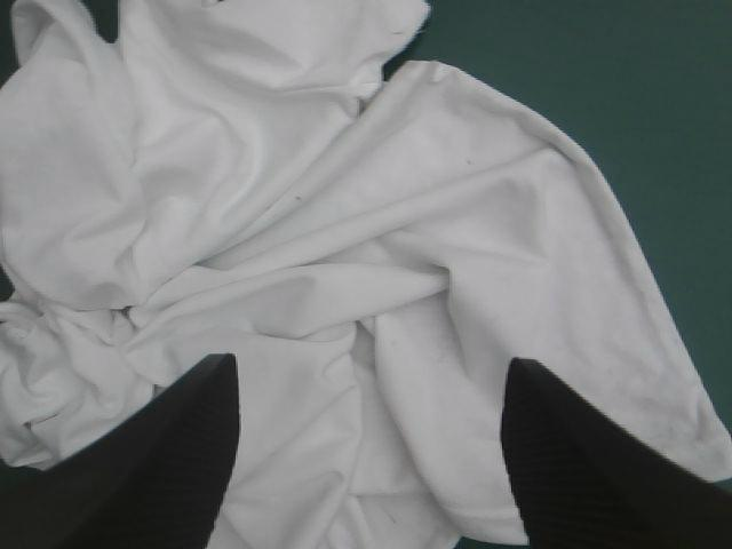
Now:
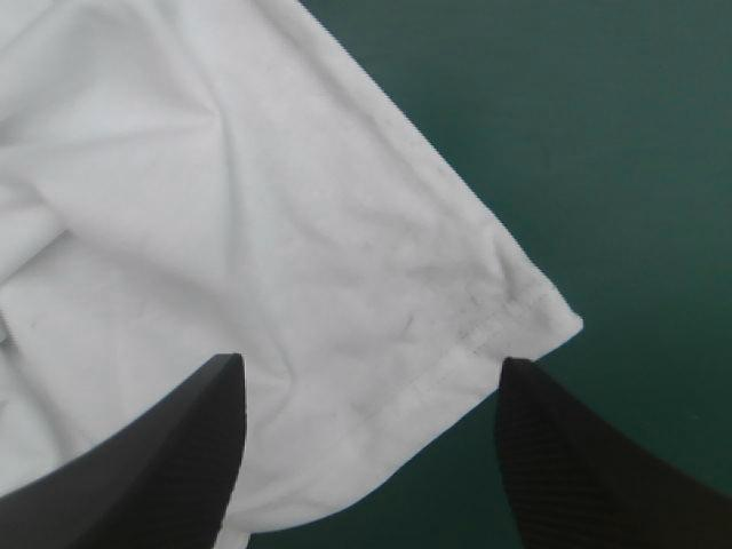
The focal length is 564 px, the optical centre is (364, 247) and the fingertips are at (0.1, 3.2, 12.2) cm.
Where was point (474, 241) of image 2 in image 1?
[685, 393]
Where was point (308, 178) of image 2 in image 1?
[585, 315]
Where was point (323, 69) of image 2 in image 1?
[621, 255]
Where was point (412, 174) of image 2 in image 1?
[656, 336]
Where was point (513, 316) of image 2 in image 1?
[697, 450]
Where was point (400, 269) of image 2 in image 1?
[627, 394]
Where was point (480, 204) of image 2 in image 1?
[695, 370]
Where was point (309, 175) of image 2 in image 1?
[587, 313]
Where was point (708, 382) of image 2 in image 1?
out of view
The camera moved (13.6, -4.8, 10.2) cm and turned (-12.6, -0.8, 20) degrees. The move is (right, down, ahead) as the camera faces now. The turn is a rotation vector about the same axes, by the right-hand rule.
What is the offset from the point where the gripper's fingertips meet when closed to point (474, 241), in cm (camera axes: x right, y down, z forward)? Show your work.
Same point in image 1: (685, 393)
Lens distortion: small
Corrected for the turn = (685, 393) rotated by (12.6, 0.8, -20) degrees = (701, 151)
Parallax in x = 701 - 474 = 227 px
Pixels from centre = 701 - 364 = 337 px
Depth = (focal length * move right - pixels from centre * move ahead) / parallax = (564 * 13.6 - 337 * 10.2) / 227 = (7670.4 - 3437.4) / 227 = 4233 / 227 = 18.6 cm
Right of the camera = (x - centre x) * depth / focal length = (474 - 364) * 18.6 / 564 = 3.6 cm
Down from the camera = (y - centre y) * depth / focal length = (241 - 247) * 18.6 / 564 = -0.2 cm
From the fingertips = (right, down, depth) - fingertips = (3.6, -0.2, 18.6) - (0.1, 3.2, 12.2) = (3.5, -3.4, 6.4) cm
Between the fingers? no
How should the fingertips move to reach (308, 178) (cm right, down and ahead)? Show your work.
Same point in image 1: (585, 315)
Lens distortion: small
Corrected for the turn = (585, 315) rotated by (12.6, 0.8, -20) degrees = (585, 110)
Parallax in x = 585 - 308 = 277 px
Pixels from centre = 585 - 364 = 221 px
Depth = (focal length * move right - pixels from centre * move ahead) / parallax = (564 * 13.6 - 221 * 10.2) / 277 = (7670.4 - 2254.2) / 277 = 5416.2 / 277 = 19.6 cm
Right of the camera = (x - centre x) * depth / focal length = (308 - 364) * 19.6 / 564 = -1.9 cm
Down from the camera = (y - centre y) * depth / focal length = (178 - 247) * 19.6 / 564 = -2.4 cm
From the fingertips = (right, down, depth) - fingertips = (-1.9, -2.4, 19.6) - (0.1, 3.2, 12.2) = (-2.0, -5.6, 7.4) cm
Between the fingers? no
